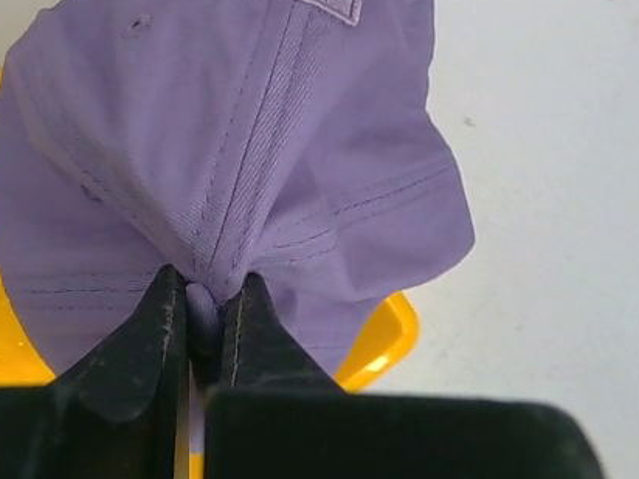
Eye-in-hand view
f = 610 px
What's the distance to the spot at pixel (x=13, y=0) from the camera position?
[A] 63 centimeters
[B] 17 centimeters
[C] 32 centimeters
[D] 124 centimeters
[C] 32 centimeters

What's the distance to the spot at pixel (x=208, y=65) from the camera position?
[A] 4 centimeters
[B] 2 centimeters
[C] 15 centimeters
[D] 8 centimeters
[C] 15 centimeters

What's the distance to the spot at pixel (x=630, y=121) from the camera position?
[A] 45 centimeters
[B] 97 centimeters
[A] 45 centimeters

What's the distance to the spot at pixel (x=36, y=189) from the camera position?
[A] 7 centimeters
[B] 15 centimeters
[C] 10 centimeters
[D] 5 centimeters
[B] 15 centimeters

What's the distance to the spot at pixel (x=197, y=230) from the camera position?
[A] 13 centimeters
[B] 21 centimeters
[A] 13 centimeters

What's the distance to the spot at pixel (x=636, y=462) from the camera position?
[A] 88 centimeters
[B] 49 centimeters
[B] 49 centimeters

